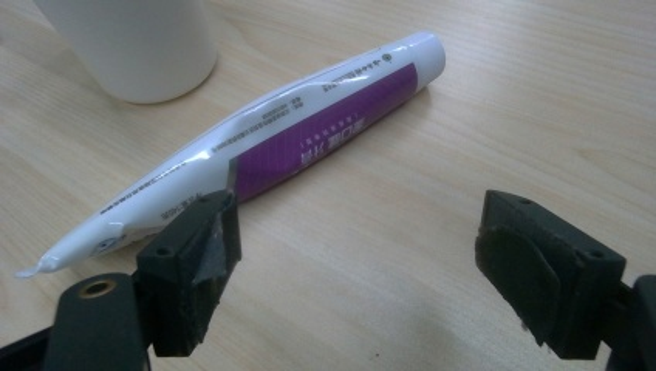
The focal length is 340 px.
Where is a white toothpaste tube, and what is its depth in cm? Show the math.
Pixel: (285, 130)
Endpoints: (36, 273), (439, 43)
Apparent size = sqrt((439 - 36)^2 + (273 - 43)^2) = 464 px
Actual size ≈ 19.6 cm
Depth = focal length * actual size / apparent size = 340 * 19.6 / 464 = 14.4 cm
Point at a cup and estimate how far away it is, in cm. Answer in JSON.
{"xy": [140, 40], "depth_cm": 16.1}
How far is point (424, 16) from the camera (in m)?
0.232
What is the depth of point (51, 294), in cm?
13.5
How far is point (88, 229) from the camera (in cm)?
11.6
